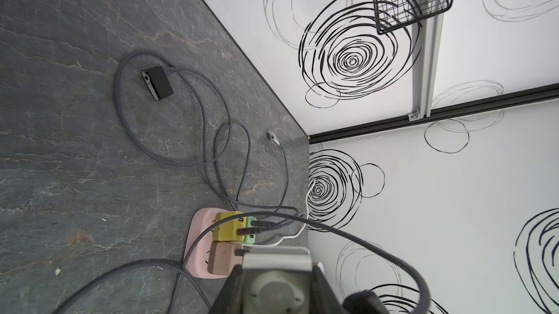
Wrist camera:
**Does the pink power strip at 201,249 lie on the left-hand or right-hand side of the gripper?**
left

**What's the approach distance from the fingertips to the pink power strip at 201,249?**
about 153 millimeters

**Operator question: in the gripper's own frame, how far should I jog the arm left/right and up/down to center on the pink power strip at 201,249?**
112 millimeters left, 168 millimeters down

